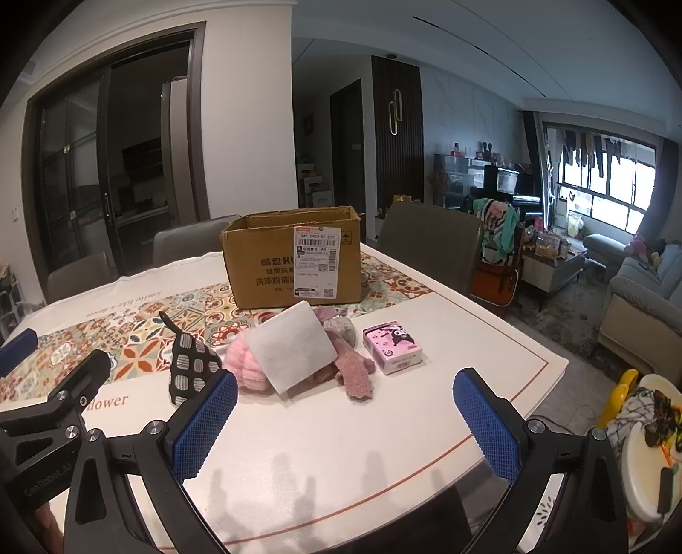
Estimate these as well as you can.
i need the depth for the small pink printed box at column 392, row 347
A: 0.313 meters
B: 0.188 meters
Answer: A
depth from camera for the spot at pixel column 363, row 154
A: 4.363 meters
B: 2.772 meters
Answer: B
Is it the white cloth square at column 294, row 347 or the table at column 341, row 448 that's closer to the camera?
A: the table
B: the white cloth square
Answer: A
Compared with the open cardboard box at column 294, row 260, is the spot at pixel column 268, row 436 farther from the camera?
A: Yes
B: No
Answer: B
I want the one farther from the camera, the spot at pixel column 172, row 393 or the spot at pixel column 497, row 290.
A: the spot at pixel column 497, row 290
B: the spot at pixel column 172, row 393
Answer: A
